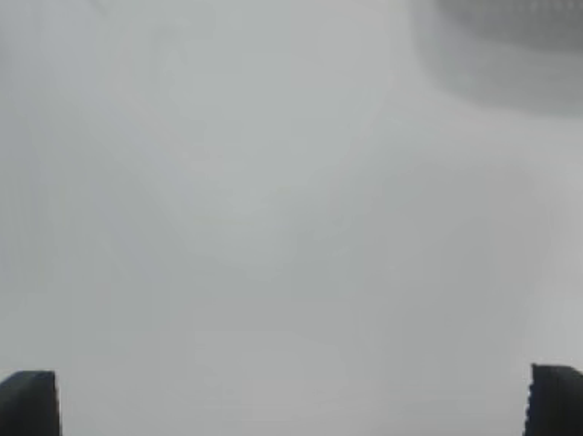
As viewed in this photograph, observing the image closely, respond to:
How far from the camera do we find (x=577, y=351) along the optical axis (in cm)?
33.3

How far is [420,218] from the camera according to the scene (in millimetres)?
337

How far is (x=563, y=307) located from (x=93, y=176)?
8.17 inches

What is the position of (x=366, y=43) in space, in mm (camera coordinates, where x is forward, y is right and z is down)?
(345, 33, -76)

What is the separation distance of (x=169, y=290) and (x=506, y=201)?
149 mm

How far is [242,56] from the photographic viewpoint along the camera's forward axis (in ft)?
1.121

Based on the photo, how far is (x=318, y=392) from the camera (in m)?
0.329

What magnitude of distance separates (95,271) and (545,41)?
0.721 ft

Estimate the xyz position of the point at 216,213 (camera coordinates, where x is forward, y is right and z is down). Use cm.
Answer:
(33.5, -3.2, -0.2)

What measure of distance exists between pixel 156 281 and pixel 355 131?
107 mm

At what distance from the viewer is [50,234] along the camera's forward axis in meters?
0.332

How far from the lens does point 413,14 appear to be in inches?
13.70

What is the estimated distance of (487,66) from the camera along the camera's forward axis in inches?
13.64

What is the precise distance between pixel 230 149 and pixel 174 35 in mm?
55

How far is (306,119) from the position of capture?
340 mm

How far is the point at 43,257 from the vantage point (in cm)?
33.2

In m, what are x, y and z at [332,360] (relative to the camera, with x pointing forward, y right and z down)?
(0.330, 0.017, 0.060)

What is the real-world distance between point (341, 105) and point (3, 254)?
156mm
